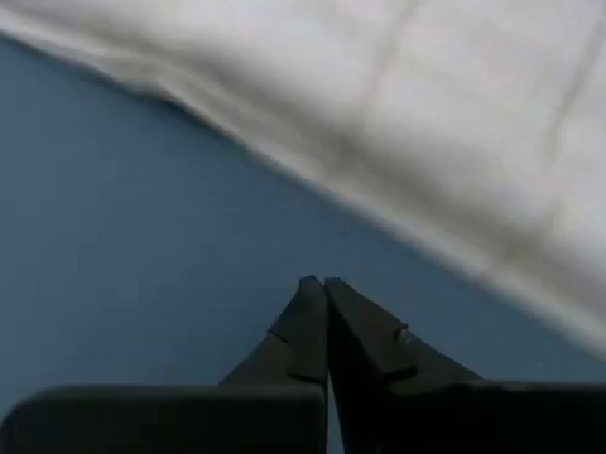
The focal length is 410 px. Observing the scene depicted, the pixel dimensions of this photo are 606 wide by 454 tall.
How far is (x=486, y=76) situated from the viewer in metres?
0.152

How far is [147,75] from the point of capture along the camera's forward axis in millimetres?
128

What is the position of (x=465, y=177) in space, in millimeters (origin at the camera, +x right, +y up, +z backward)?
(53, 16, -138)

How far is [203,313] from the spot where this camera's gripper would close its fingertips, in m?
0.033

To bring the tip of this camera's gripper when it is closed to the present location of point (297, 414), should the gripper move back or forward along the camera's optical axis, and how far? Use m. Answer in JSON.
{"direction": "back", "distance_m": 0.076}

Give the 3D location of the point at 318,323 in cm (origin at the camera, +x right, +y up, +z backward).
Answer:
(0.3, -1.8, -7.7)

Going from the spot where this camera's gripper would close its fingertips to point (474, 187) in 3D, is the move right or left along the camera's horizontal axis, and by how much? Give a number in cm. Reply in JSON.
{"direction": "right", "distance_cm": 5.2}

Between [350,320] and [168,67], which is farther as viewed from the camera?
[168,67]

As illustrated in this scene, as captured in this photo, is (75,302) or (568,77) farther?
(568,77)

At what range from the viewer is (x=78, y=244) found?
4.43 inches

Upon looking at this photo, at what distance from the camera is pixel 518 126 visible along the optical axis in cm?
14.9

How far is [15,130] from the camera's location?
0.117 meters

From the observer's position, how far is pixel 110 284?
0.111 m

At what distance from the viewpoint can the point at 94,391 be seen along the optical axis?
3.4 cm

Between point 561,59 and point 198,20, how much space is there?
0.446 ft

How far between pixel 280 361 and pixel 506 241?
0.345ft

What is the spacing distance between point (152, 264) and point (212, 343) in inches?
1.12

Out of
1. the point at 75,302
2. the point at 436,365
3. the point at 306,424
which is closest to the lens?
the point at 306,424

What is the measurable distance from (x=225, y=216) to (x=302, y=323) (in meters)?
0.057

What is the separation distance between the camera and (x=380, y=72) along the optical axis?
0.142m

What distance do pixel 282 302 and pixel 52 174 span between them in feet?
0.253

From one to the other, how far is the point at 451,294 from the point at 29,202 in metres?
0.130

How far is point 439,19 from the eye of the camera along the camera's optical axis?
15.4cm

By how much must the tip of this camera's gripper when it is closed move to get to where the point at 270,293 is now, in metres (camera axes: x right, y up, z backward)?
(-0.014, 0.001, -0.010)

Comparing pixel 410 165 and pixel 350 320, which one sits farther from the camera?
pixel 410 165

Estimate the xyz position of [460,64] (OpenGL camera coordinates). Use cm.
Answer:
(5.6, 5.9, -15.0)

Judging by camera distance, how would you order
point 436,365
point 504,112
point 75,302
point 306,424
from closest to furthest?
point 306,424
point 436,365
point 75,302
point 504,112
